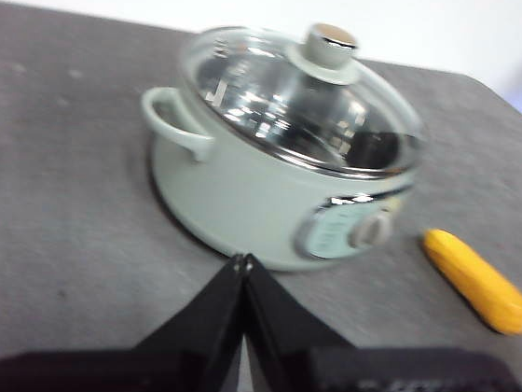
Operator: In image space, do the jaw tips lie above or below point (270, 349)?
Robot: Above.
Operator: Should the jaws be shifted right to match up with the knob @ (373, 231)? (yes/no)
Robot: Yes.
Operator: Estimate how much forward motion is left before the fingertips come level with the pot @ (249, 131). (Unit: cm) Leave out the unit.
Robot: 19
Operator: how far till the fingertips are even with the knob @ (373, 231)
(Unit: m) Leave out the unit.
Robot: 0.20
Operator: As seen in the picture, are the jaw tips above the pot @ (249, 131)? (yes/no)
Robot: No.
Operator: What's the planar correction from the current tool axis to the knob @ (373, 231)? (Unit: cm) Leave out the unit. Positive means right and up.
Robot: 11, -9
